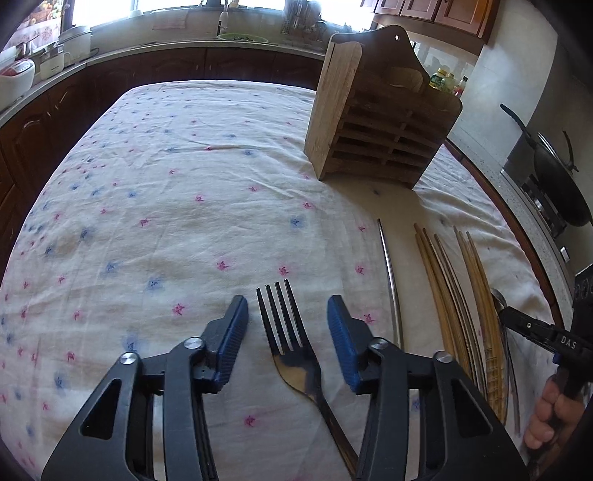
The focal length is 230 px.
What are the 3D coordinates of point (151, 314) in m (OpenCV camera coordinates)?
(-0.074, 0.040, 0.107)

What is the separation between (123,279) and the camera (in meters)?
0.11

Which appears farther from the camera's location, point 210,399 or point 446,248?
point 446,248

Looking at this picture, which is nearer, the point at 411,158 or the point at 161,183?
the point at 161,183

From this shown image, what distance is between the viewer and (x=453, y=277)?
17.7 centimetres

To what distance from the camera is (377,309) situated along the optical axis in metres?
0.14

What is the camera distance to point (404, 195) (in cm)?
23.8

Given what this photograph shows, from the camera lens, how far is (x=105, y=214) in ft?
0.45

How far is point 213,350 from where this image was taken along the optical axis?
7.4cm

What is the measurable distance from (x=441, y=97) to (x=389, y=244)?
18.9 centimetres

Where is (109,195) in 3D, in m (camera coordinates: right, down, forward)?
(-0.148, -0.040, 0.148)

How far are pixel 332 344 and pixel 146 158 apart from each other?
0.23 m

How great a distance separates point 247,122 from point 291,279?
0.22 meters

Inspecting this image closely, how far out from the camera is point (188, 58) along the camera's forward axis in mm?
772

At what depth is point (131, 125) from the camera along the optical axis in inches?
8.73

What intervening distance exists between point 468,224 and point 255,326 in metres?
0.31

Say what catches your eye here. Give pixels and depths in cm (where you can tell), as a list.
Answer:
- flowered tablecloth (166,207): 15.4 cm
- black wok (559,185)
- thin metal chopstick (391,281): 15.7 cm
- wooden utensil holder (374,122): 17.2 cm
- metal fork (292,347): 11.6 cm

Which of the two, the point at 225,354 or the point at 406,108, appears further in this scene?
the point at 406,108
